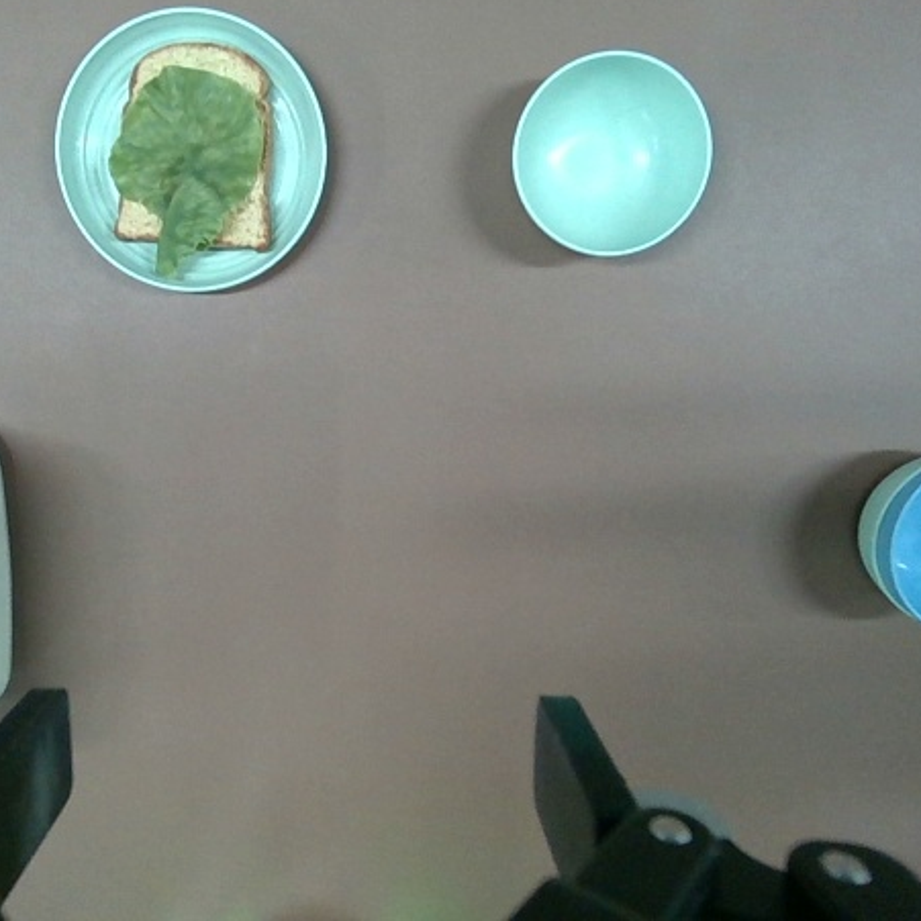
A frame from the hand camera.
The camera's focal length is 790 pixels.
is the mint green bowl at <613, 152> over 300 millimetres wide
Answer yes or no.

No.

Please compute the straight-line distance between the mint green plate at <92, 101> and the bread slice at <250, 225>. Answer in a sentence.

They're about 151 millimetres apart.

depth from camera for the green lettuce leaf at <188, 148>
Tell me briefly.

Maybe 568 millimetres.

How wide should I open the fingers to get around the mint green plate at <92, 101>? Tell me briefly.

Best guess: 201 millimetres.

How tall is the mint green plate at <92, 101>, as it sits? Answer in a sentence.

Its top is 20 millimetres up.

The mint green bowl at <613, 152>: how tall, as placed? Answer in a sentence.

It stands 47 millimetres high.

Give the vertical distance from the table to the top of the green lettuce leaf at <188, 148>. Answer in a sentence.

Its top is 42 millimetres up.

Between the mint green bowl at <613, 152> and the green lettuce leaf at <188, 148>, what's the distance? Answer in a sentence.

It comes to 311 millimetres.

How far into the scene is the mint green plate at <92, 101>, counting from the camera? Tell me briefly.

Depth: 585 millimetres.

